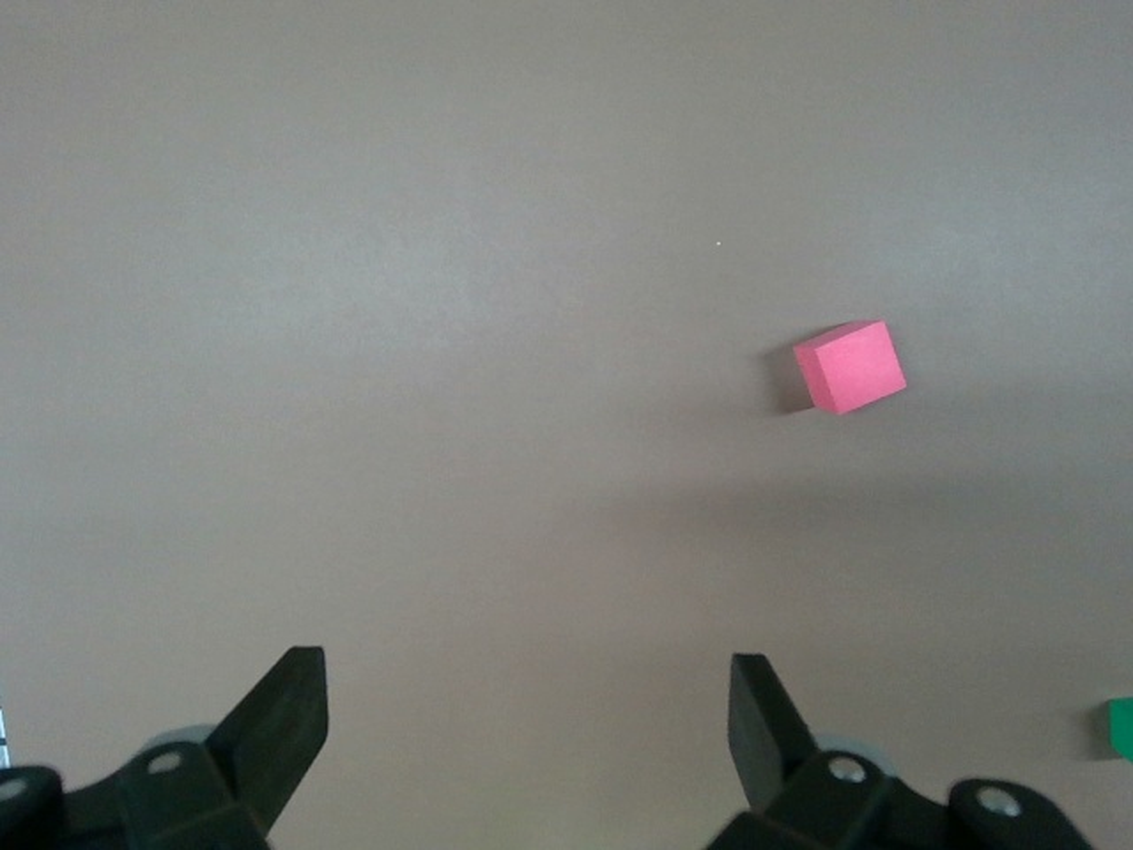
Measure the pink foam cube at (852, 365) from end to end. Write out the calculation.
Physical size ≈ 7.1 cm
Edge pixels: (808, 383), (893, 349)
Apparent size = √((893 - 808)² + (383 - 349)²) = 92 px
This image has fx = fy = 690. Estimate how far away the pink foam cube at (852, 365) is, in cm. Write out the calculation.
Distance from the camera = focal length × physical size / apparent size = 690 × 7.1 / 92 = 53.2 cm
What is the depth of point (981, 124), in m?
0.582
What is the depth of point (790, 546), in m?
0.640
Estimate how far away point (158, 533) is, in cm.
65.5
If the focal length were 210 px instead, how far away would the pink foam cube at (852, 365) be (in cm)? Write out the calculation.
Distance from the camera = focal length × physical size / apparent size = 210 × 7.1 / 92 = 16.2 cm
